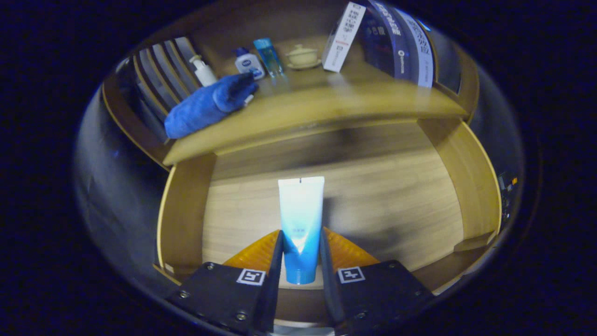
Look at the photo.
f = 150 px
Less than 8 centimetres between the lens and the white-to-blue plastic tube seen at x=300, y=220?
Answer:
no
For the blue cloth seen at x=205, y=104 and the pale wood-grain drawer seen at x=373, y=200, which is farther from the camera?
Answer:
the pale wood-grain drawer
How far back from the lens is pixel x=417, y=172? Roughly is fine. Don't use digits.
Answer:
twenty-two centimetres
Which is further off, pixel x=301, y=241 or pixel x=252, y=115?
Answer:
pixel x=252, y=115
